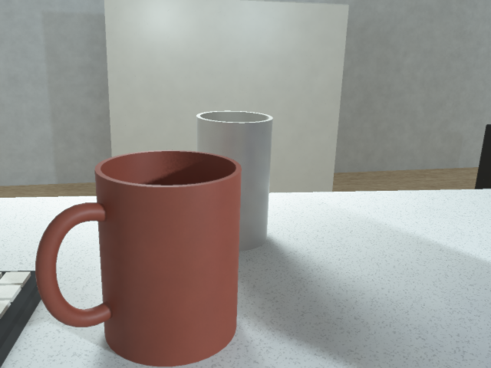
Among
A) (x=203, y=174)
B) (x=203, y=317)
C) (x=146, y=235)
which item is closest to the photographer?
(x=146, y=235)

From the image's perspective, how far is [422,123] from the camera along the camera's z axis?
3.242m

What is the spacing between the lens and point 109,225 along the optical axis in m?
0.252

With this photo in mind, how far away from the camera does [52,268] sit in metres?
0.240

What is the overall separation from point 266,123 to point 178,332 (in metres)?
0.196

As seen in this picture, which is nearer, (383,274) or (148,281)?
(148,281)

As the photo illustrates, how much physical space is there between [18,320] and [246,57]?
1493 millimetres

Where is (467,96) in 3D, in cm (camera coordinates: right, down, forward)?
(152.7, -60.4, 327.2)

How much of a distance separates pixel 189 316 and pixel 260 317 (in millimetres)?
71

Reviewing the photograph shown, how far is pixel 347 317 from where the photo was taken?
31.9cm

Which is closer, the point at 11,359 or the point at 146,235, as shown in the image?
the point at 146,235

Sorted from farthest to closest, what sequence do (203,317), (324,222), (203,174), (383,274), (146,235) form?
(324,222) → (383,274) → (203,174) → (203,317) → (146,235)

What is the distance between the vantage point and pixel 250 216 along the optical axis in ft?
1.339

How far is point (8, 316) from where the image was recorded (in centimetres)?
28.3

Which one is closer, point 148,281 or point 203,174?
point 148,281

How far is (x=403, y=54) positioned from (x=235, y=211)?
10.151 ft

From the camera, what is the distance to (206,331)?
268 millimetres

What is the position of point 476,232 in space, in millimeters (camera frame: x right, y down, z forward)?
(231, 49, 475)

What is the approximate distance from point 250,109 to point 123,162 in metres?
1.460

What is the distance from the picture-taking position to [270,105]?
173.7 cm

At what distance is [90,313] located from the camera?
0.262 meters

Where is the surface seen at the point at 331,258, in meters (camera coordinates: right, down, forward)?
(0.073, 0.064, 0.406)
